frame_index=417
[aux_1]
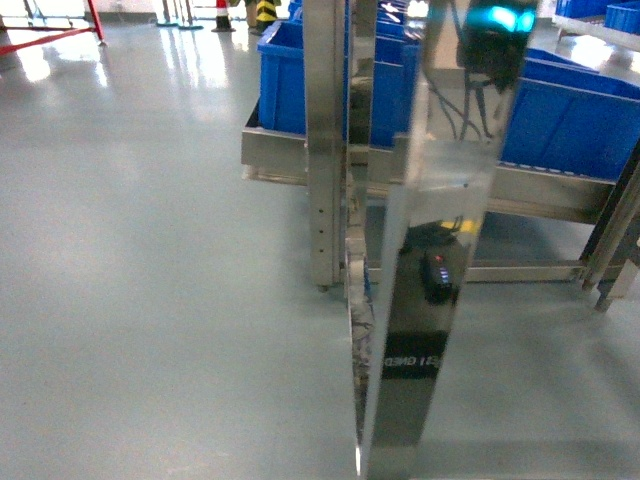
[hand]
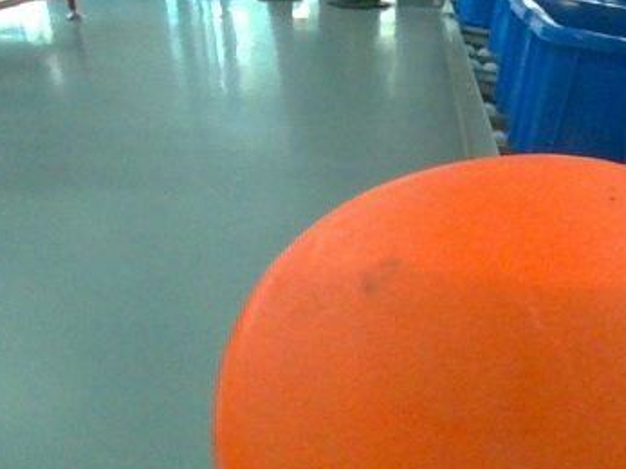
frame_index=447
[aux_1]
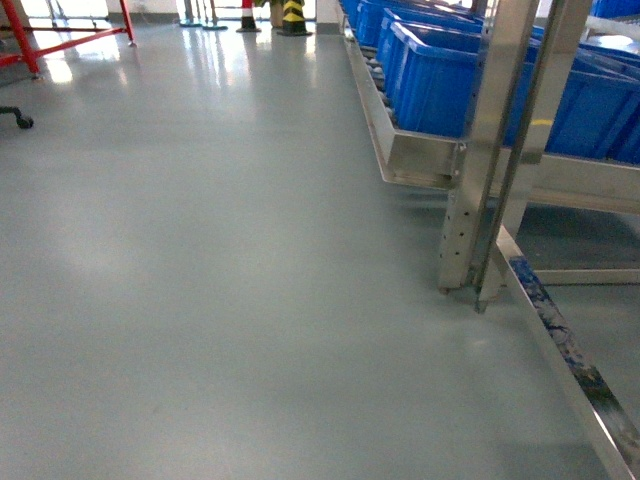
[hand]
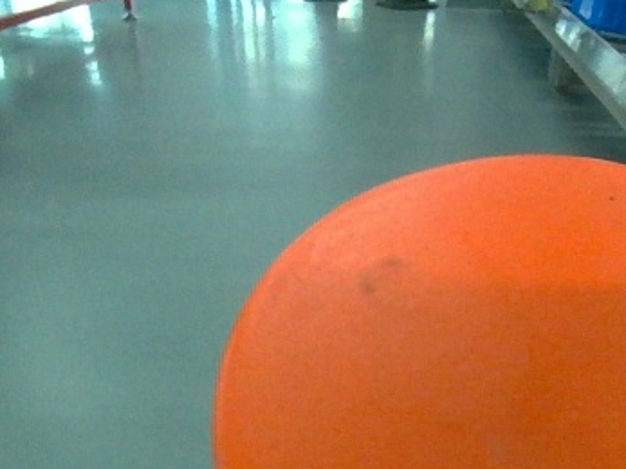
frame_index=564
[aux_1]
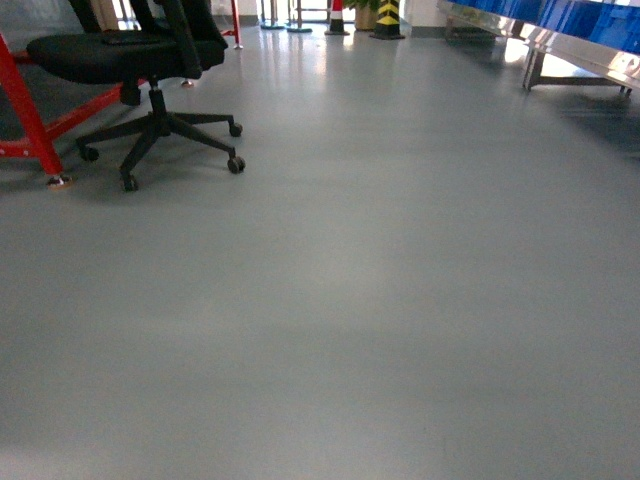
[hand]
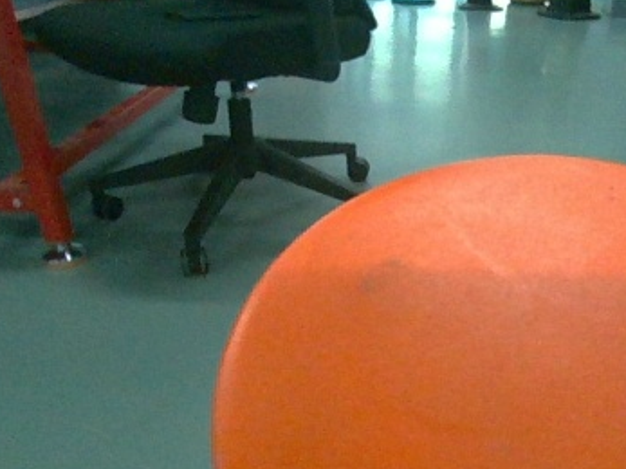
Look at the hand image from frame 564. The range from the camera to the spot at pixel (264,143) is 163 centimetres.
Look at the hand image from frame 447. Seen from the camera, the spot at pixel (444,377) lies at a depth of 7 centimetres.
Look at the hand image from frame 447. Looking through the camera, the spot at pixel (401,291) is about 8 centimetres away.
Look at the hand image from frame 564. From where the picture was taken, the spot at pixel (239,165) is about 158 centimetres away.
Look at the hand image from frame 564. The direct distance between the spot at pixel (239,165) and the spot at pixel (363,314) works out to 152 centimetres.
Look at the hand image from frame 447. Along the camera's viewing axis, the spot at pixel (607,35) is 157 centimetres out.
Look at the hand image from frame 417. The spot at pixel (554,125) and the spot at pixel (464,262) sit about 78 centimetres from each other.
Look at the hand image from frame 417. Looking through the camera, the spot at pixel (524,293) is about 8 centimetres away.
